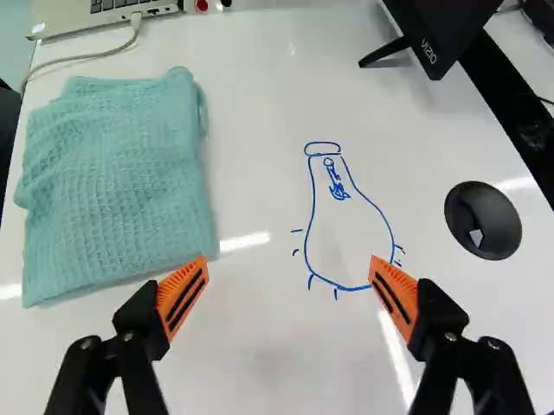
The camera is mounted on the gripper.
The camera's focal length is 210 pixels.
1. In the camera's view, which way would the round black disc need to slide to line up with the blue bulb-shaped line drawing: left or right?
left
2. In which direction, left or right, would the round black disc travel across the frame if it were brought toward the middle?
left
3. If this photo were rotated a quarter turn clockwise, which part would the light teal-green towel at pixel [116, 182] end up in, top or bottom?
top
